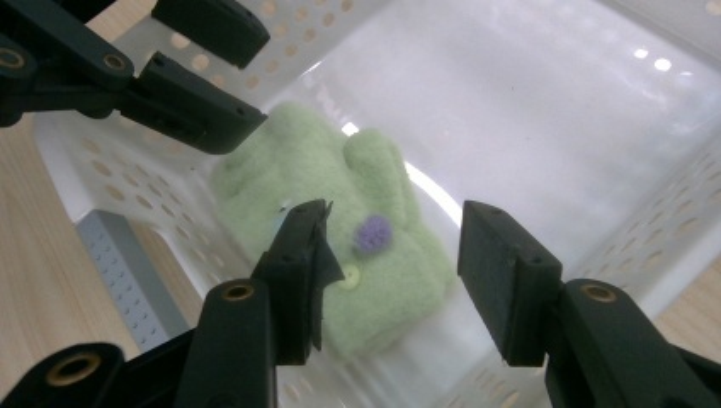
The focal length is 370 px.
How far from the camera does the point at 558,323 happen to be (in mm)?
69

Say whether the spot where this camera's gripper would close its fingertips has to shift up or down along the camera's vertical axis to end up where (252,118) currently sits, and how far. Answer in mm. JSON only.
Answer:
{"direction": "up", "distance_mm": 39}

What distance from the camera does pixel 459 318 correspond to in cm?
18.0

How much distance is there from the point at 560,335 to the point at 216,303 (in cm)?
6.3

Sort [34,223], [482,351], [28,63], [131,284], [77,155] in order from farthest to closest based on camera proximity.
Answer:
[34,223], [482,351], [77,155], [131,284], [28,63]

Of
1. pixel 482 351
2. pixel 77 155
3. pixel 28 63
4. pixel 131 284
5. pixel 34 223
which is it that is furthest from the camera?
pixel 34 223

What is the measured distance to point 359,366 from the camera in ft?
0.597

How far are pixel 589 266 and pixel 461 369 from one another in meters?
0.076

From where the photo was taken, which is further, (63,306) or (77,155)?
(63,306)

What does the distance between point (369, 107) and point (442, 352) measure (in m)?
0.144

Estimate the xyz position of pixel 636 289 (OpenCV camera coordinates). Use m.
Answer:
(0.079, 0.024, 0.104)

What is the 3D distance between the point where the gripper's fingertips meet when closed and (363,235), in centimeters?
3.9

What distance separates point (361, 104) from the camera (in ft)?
0.749

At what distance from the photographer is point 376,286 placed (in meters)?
0.153

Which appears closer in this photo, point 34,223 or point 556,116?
point 556,116

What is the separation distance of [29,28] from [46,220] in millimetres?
202

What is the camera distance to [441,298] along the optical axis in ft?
0.491

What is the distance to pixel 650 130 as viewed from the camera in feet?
0.631

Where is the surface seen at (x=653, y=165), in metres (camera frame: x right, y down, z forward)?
(0.149, -0.019, 0.186)

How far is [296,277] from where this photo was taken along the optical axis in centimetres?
7.2

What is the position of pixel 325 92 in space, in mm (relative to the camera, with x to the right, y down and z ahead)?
(-22, -71, 235)

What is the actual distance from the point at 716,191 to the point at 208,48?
0.197 metres

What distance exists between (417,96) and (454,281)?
0.112m

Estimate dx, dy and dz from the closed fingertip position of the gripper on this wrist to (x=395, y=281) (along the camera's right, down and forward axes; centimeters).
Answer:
(0.6, 2.5, 3.9)

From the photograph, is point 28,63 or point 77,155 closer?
point 28,63

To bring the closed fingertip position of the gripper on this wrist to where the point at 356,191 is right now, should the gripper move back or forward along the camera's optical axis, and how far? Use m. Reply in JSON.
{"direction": "forward", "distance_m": 0.044}

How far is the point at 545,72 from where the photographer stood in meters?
0.214
